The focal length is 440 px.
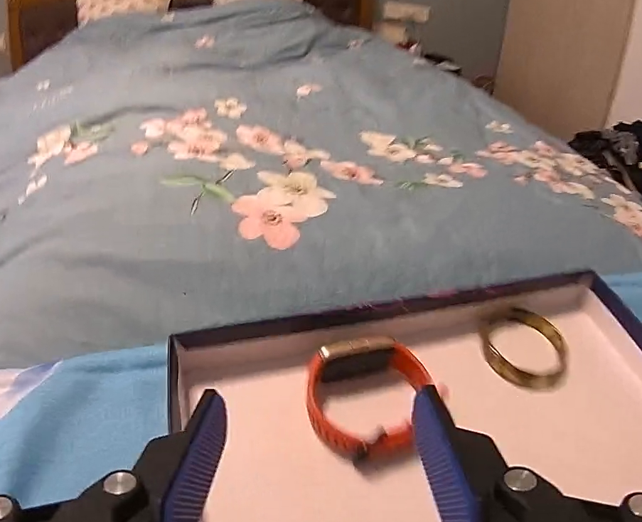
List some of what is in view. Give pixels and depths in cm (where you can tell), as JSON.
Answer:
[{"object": "quilt", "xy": [172, 226], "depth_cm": 41.7}, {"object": "gold bangle", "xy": [524, 358]}, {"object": "orange band", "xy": [364, 397]}]

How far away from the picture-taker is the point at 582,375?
240 mm

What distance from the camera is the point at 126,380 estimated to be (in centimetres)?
21.8

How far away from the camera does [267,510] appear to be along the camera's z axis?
16.9 cm

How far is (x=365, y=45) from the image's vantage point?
154.4cm

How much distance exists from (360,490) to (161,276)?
0.275m

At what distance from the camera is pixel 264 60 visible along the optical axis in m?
1.293

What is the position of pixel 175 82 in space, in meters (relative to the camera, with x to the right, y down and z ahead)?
(-0.310, -0.385, 0.850)

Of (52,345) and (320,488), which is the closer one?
(320,488)

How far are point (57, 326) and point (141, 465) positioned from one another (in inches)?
12.30

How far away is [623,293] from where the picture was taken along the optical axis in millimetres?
305

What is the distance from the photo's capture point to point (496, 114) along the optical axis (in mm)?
991

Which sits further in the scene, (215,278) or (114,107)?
(114,107)

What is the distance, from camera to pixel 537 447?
0.199 meters

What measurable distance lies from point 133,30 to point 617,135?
1.916 meters

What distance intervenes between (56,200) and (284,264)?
289mm

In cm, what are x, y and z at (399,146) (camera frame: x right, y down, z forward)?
(14.3, -20.9, 77.3)

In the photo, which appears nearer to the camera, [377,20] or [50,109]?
[50,109]
